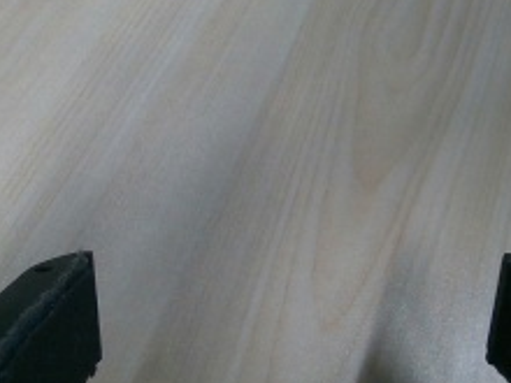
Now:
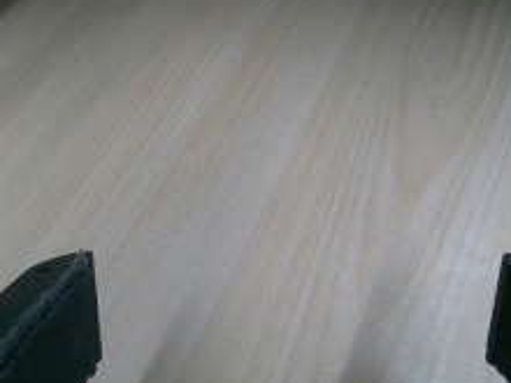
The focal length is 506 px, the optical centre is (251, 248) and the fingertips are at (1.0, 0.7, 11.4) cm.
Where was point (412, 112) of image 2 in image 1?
[369, 99]
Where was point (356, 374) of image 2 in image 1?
[321, 381]
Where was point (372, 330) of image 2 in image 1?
[328, 335]
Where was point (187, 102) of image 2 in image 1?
[131, 101]
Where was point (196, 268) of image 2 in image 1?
[144, 276]
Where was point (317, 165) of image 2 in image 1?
[269, 162]
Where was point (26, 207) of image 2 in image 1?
out of view
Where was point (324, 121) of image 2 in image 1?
[276, 114]
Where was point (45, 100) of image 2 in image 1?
out of view
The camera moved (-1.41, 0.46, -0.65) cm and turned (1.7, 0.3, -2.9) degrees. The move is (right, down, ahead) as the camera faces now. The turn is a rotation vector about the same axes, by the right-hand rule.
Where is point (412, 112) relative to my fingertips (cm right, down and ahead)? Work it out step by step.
In image 1: (369, 99)
Lens distortion: small
With the camera's turn undone = (369, 99) rotated by (-1.7, -0.3, 2.9) degrees = (372, 121)
Shift in x = 372 - 412 = -40 px
Pixels from centre = 372 - 251 = 121 px
Depth = (focal length * move right - pixels from centre * move ahead) / shift = (506 * (-1.41) - 121 * (-0.65)) / (-40) = (-713.46 - (-78.65)) / (-40) = -634.81 / (-40) = 15.9 cm
Right of the camera = (x - centre x) * depth / focal length = (412 - 251) * 15.9 / 506 = 5.1 cm
Down from the camera = (y - centre y) * depth / focal length = (112 - 248) * 15.9 / 506 = -4.3 cm
From the fingertips = (right, down, depth) - fingertips = (5.1, -4.3, 15.9) - (1.0, 0.7, 11.4) = (4.1, -5.0, 4.5) cm
Would closing now pinch that exact spot? no
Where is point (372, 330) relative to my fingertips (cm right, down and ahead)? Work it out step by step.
In image 1: (328, 335)
Lens distortion: small
With the camera's turn undone = (328, 335) rotated by (-1.7, -0.3, 2.9) degrees = (321, 354)
Shift in x = 321 - 372 = -51 px
Pixels from centre = 321 - 251 = 70 px
Depth = (focal length * move right - pixels from centre * move ahead) / shift = (506 * (-1.41) - 70 * (-0.65)) / (-51) = (-713.46 - (-45.5)) / (-51) = -667.96 / (-51) = 13.1 cm
Right of the camera = (x - centre x) * depth / focal length = (372 - 251) * 13.1 / 506 = 3.1 cm
Down from the camera = (y - centre y) * depth / focal length = (330 - 248) * 13.1 / 506 = 2.1 cm
From the fingertips = (right, down, depth) - fingertips = (3.1, 2.1, 13.1) - (1.0, 0.7, 11.4) = (2.1, 1.4, 1.7) cm
Would closing now pinch that exact spot? no
